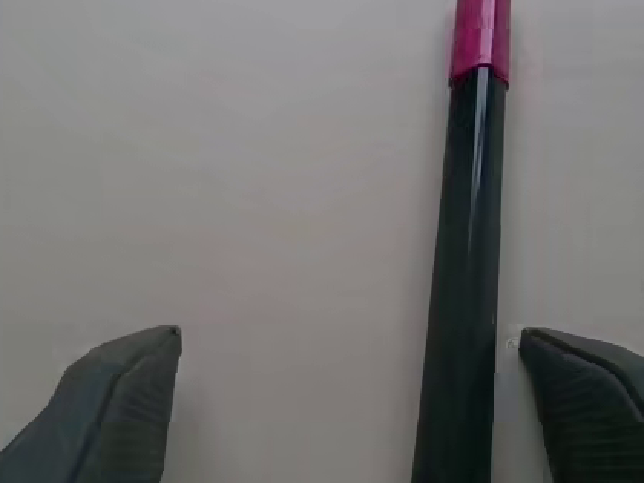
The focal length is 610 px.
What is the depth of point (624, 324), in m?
0.104
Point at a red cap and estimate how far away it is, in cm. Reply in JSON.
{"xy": [482, 17], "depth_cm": 11.5}
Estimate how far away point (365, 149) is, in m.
0.119
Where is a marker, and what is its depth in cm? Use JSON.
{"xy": [466, 282], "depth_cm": 9.9}
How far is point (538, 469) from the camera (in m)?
0.097
